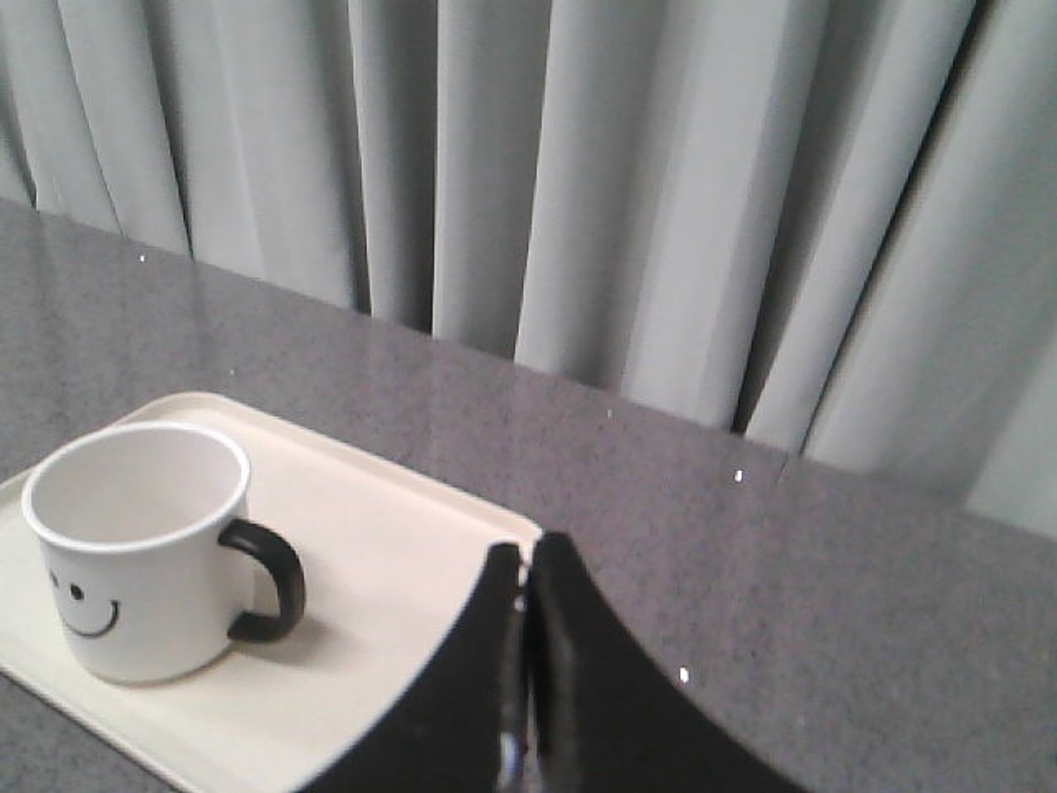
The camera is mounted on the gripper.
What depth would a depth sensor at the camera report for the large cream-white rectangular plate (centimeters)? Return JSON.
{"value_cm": 47.8}

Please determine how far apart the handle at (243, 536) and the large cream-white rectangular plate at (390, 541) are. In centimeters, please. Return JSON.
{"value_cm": 12.7}

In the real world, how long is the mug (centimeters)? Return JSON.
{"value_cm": 12.2}

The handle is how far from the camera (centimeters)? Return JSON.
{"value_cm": 36.3}

